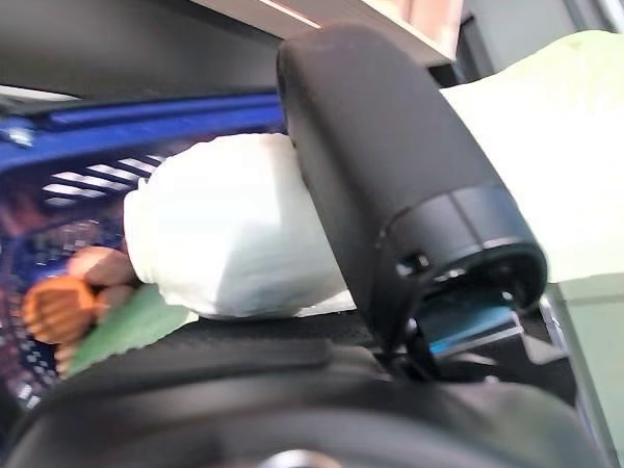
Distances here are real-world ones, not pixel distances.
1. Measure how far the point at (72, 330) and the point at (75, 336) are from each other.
0.8 centimeters.
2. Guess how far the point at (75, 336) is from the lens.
36.3 centimeters.
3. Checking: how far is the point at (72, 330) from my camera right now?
36.3 centimeters.
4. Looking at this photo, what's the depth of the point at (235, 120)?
34.5 centimeters.
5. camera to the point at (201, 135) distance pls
32.1 centimeters.
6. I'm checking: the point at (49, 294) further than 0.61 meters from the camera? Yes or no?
No.
